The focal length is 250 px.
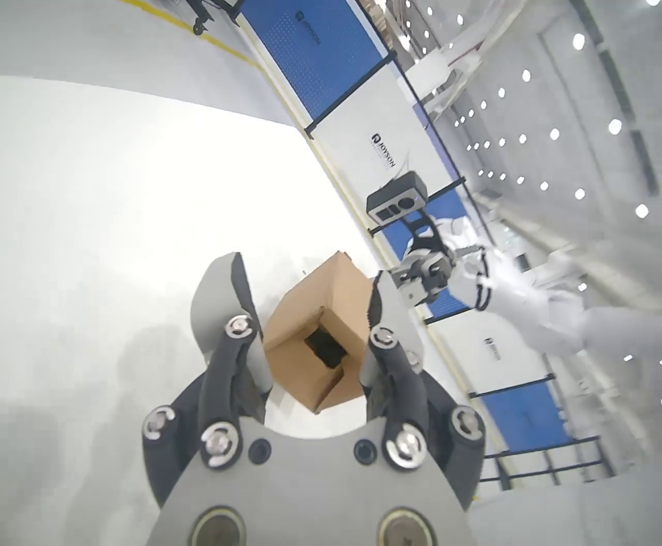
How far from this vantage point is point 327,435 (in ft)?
0.829

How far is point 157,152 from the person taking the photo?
223mm

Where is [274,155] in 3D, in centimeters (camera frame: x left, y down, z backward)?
(7.2, -21.3, -42.9)

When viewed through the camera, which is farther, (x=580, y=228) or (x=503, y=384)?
(x=580, y=228)

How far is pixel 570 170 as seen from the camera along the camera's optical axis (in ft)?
14.373

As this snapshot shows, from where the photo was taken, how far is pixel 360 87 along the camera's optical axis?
8.061ft

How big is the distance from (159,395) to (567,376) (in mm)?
4542

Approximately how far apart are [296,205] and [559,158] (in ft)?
21.860

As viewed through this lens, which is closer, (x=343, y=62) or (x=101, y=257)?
(x=101, y=257)

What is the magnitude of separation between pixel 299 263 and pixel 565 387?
4.425 meters

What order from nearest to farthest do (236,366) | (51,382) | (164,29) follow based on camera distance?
(236,366) → (51,382) → (164,29)

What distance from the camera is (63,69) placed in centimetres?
78.7

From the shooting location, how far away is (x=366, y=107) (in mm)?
2513

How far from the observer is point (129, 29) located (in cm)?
115.8

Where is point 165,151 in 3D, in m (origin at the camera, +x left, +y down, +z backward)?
(0.145, -0.121, -0.231)

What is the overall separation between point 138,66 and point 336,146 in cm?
204.0

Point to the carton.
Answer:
(315, 336)

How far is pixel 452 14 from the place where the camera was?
14.447ft
